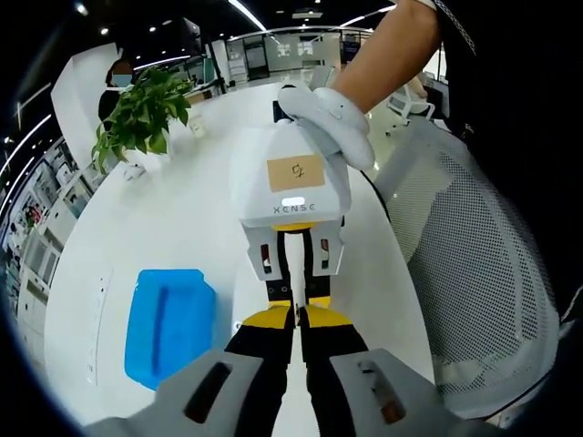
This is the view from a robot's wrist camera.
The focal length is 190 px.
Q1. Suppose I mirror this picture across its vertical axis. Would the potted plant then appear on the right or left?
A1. Right

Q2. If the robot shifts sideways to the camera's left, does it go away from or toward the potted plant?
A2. Toward

